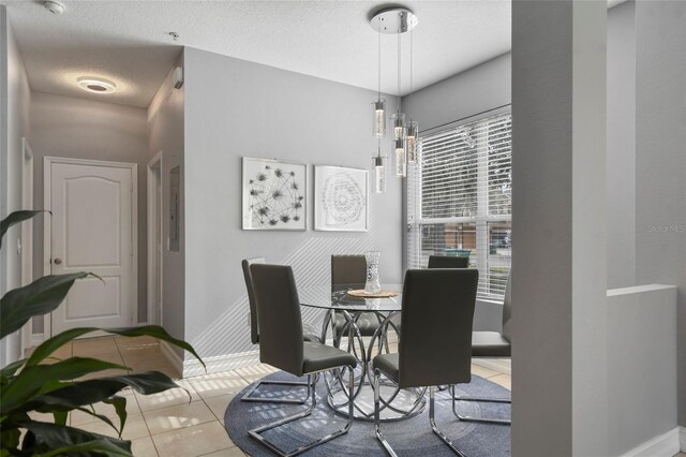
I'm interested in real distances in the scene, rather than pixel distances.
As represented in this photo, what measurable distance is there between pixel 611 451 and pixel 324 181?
3261mm

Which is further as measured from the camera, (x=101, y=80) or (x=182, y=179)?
(x=101, y=80)

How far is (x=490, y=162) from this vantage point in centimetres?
398

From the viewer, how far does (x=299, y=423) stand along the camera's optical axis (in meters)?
2.65

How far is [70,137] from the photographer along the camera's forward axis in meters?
5.10

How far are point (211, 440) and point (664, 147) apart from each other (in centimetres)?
293

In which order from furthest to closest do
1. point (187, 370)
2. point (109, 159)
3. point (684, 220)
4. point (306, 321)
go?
point (109, 159) → point (306, 321) → point (187, 370) → point (684, 220)

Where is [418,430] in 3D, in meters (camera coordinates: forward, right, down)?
(2.56, 0.45, 1.19)

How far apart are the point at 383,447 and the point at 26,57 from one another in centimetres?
444

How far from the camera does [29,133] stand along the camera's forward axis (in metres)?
4.76

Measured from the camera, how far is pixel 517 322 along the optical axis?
1.51 meters

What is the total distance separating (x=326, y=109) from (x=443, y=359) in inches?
121

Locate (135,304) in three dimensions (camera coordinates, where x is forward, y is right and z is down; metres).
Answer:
(5.48, -2.62, 0.96)

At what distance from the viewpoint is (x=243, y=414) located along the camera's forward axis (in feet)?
9.16

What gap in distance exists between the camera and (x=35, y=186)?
4914mm

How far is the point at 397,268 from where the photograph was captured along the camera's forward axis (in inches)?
197

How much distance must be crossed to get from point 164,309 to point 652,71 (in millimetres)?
4490

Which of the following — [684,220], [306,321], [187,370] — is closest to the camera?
[684,220]

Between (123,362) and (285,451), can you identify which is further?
(123,362)

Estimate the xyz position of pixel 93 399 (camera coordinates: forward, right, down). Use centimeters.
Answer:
(86, -49, 34)

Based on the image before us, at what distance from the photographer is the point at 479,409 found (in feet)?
9.48

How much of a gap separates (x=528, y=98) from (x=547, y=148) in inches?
7.5

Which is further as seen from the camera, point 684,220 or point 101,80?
point 101,80
